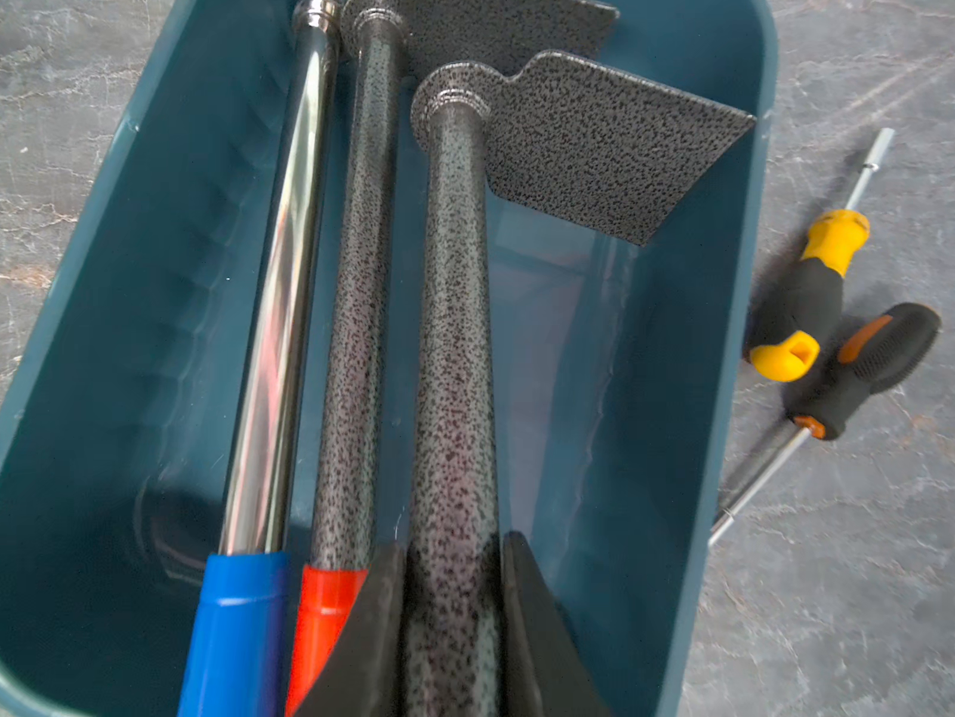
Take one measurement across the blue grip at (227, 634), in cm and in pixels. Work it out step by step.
True size ≈ 2.5 cm
Endpoints: (193, 633), (281, 637)
Size in pixels = √((281 - 193)² + (637 - 633)²) = 88 px
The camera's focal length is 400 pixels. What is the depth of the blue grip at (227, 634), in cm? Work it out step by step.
Distance = focal length × true size / size in pixels = 400 × 2.5 / 88 = 11.4 cm
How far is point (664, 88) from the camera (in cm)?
14.4
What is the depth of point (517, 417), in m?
0.222
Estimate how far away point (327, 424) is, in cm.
14.1
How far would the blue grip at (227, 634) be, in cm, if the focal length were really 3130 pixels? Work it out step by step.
Distance = focal length × true size / size in pixels = 3130 × 2.5 / 88 = 88.9 cm
